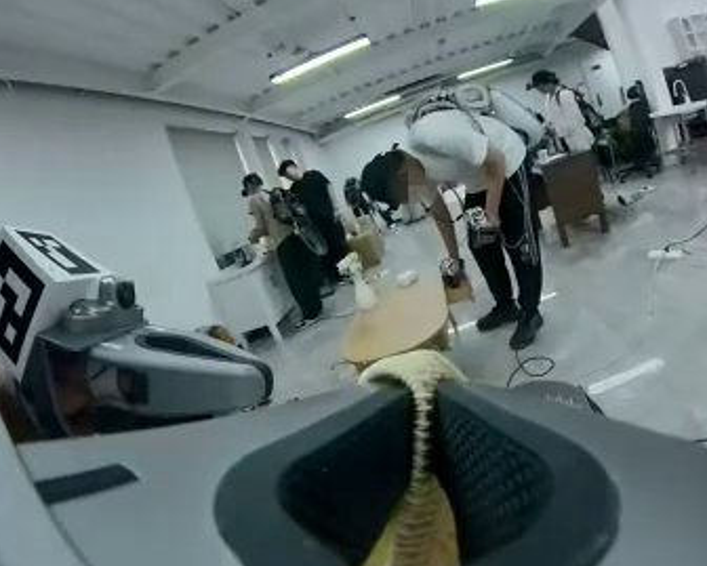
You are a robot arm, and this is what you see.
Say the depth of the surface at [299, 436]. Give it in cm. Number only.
7.6
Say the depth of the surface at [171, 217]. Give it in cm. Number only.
299.8
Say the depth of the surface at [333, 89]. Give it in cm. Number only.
439.5
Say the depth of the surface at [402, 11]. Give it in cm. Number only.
291.0
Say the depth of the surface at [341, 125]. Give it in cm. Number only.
464.5
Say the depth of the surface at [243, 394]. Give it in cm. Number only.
19.7
